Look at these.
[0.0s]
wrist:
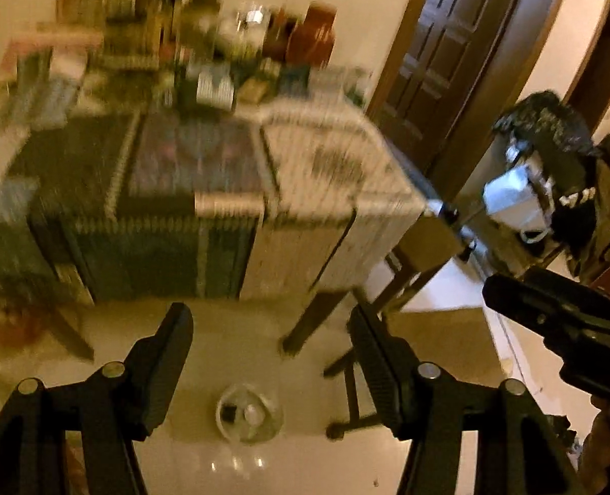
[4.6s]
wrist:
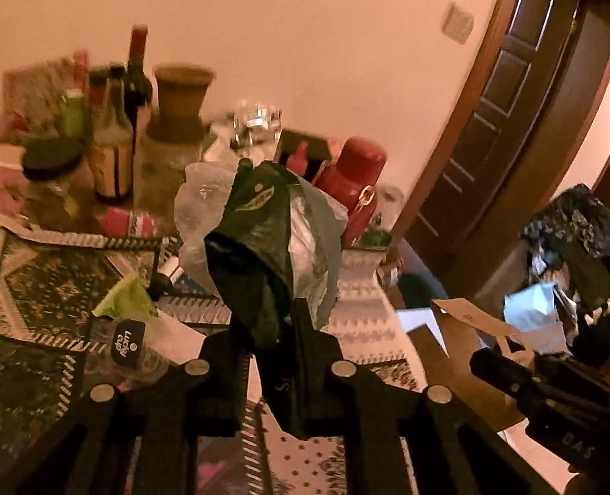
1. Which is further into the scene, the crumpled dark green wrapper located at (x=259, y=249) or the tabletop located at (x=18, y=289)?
the tabletop
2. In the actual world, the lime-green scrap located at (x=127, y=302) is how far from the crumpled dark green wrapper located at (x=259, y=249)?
31 cm
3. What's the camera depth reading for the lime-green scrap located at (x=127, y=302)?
33 cm
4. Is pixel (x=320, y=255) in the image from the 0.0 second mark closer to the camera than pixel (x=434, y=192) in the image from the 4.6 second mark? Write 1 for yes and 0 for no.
1
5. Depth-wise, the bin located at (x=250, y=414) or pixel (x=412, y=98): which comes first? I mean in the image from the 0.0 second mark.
the bin located at (x=250, y=414)
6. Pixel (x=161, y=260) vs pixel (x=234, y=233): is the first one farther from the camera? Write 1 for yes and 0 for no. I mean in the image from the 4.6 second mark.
1
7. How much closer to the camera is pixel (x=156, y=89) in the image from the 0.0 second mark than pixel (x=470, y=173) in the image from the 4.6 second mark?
99 cm
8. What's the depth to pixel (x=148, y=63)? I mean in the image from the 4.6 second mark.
46 cm
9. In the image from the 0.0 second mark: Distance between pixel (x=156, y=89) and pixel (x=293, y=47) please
32 cm
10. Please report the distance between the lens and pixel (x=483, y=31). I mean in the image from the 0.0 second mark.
118 cm
